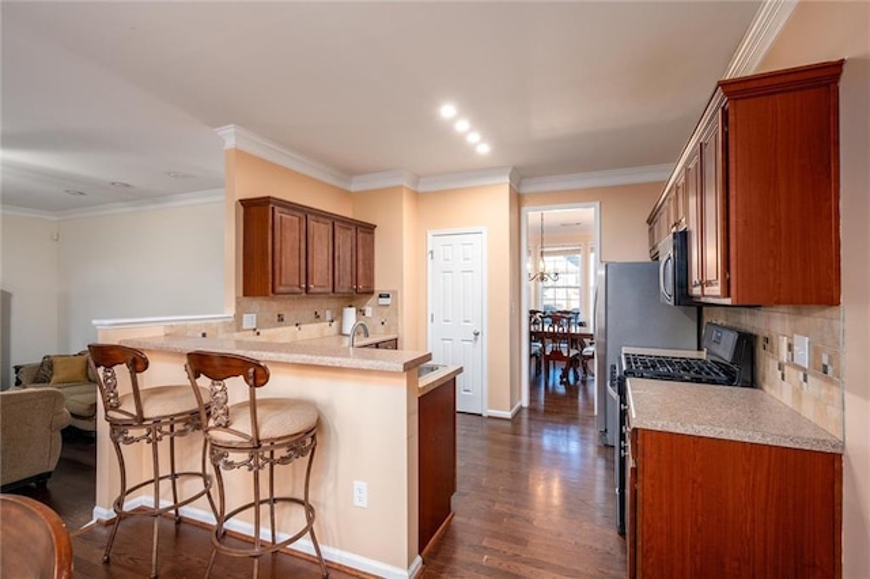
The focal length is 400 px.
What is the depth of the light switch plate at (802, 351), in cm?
160.2
